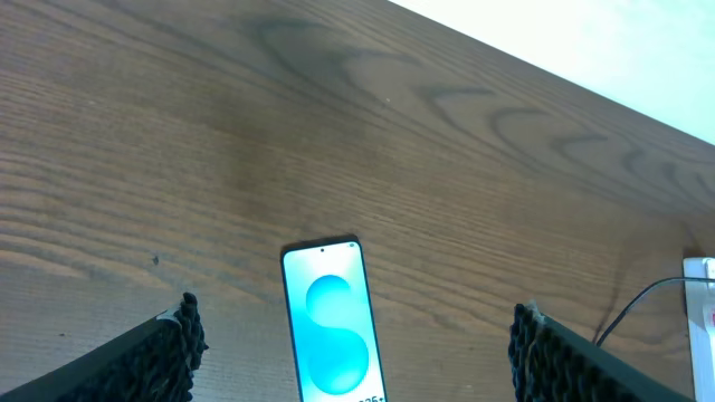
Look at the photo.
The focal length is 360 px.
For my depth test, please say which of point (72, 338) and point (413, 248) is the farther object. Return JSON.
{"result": "point (413, 248)"}
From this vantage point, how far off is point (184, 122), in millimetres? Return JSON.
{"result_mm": 313}
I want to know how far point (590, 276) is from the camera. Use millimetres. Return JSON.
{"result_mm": 451}
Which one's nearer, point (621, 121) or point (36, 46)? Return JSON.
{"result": "point (36, 46)"}
